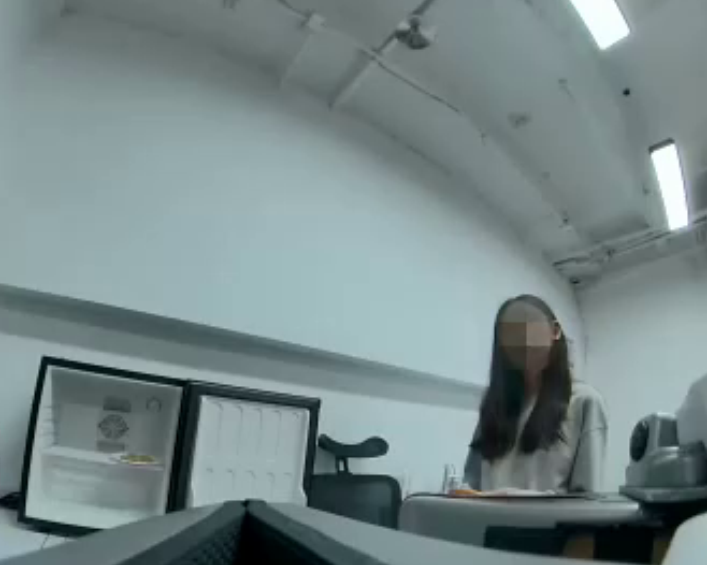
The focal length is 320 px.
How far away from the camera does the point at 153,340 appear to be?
1032 millimetres

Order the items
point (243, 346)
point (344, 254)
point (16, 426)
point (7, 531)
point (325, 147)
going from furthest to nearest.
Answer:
1. point (325, 147)
2. point (344, 254)
3. point (243, 346)
4. point (16, 426)
5. point (7, 531)

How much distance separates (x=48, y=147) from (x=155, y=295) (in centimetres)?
75.8

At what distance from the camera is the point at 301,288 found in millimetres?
1382

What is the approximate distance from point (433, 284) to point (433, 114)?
111.6cm

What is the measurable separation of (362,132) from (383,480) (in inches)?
78.20

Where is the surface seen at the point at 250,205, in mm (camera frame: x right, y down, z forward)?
(-423, -344, 1357)

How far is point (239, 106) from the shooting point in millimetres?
1535

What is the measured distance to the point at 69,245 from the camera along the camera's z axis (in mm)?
824

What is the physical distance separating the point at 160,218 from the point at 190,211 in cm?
12.6

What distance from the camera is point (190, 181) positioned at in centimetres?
120.9

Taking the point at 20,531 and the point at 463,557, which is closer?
the point at 463,557

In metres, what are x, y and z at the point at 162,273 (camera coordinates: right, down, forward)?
(-0.658, -0.052, 1.011)

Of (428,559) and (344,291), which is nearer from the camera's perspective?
(428,559)

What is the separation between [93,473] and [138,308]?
57.2 cm

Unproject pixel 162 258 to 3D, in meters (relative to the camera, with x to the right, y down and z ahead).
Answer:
(-0.666, -0.108, 1.030)

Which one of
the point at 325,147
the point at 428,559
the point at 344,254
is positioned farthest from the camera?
the point at 325,147

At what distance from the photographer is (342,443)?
137.8 centimetres

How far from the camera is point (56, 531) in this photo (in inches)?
16.07

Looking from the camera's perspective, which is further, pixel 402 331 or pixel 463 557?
pixel 402 331

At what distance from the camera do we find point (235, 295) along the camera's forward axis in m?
1.17

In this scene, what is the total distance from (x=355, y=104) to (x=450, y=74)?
59.5 centimetres

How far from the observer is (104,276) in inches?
34.40
